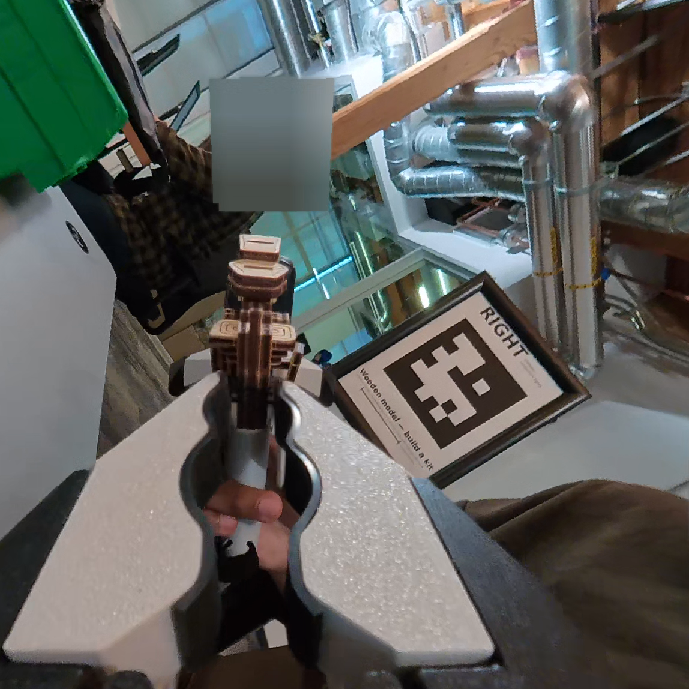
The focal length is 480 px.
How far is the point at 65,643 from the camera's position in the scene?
0.053 m

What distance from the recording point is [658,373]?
128.82 inches

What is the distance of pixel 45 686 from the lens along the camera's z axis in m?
0.048

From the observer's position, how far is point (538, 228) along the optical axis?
3.017m

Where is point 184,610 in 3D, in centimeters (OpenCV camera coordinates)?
(-2.3, 3.8, 6.1)

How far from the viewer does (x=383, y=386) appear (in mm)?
763

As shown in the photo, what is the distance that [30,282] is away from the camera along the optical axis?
0.286 m

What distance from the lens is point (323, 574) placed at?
7.0 cm

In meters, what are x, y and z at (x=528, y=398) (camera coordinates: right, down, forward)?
(0.259, 0.088, 0.766)

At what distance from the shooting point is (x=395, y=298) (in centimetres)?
507.6

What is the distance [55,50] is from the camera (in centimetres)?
29.0
